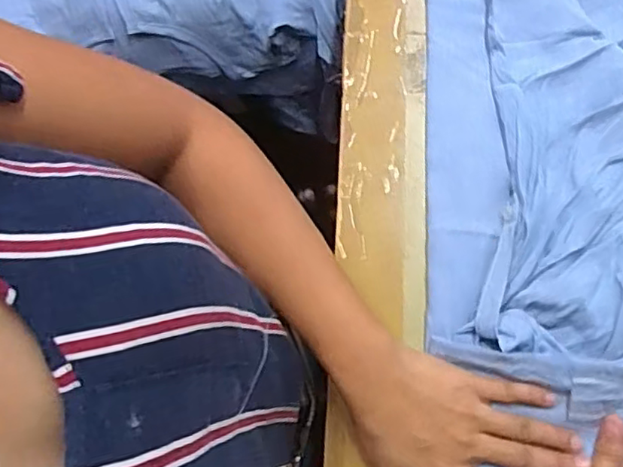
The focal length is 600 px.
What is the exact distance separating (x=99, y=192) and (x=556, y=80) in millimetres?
330

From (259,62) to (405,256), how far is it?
0.298 metres

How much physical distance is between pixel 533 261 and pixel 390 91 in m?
0.167

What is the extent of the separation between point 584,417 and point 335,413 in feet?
0.534

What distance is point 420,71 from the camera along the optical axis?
45.5 cm

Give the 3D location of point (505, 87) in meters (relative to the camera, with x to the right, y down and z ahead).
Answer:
(0.144, -0.108, 0.419)

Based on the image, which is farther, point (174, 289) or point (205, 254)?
point (205, 254)

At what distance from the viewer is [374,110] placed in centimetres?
45.4

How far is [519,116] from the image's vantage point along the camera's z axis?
41.2 cm

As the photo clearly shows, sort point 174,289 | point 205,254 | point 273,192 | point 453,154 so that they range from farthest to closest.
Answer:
point 453,154 → point 273,192 → point 205,254 → point 174,289

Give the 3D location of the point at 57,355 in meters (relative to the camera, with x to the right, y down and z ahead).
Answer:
(-0.080, 0.037, 0.215)

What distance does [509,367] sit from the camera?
1.270 ft

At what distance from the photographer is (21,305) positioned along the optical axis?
0.208 metres

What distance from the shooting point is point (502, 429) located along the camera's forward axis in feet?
1.276

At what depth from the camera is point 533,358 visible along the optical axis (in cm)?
38.5

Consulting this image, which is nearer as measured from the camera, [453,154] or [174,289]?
[174,289]

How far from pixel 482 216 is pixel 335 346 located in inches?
5.23

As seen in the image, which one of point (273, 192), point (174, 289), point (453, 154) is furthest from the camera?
point (453, 154)

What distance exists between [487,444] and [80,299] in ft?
0.898

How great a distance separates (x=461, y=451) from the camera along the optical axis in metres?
0.383

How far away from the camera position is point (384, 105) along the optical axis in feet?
1.490

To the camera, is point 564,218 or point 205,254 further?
point 564,218

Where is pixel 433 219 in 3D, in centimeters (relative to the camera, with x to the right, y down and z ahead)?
(8.8, -1.2, 42.0)
